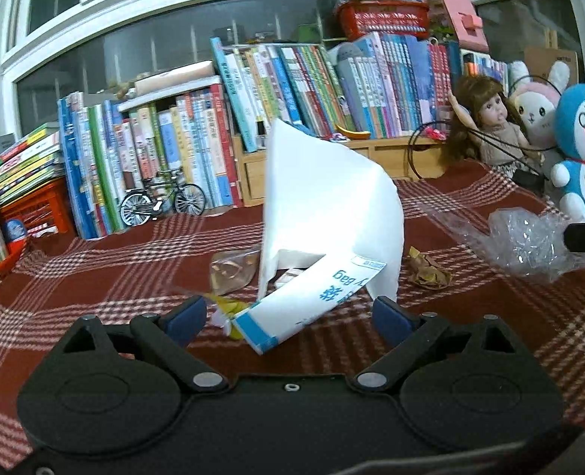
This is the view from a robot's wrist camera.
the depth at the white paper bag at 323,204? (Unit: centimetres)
22.8 centimetres
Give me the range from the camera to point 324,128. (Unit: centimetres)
54.8 centimetres
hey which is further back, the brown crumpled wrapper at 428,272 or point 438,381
the brown crumpled wrapper at 428,272
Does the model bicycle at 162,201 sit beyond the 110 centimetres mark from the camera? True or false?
false
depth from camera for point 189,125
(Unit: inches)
18.7 inches
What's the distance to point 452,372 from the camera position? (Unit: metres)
0.054 metres
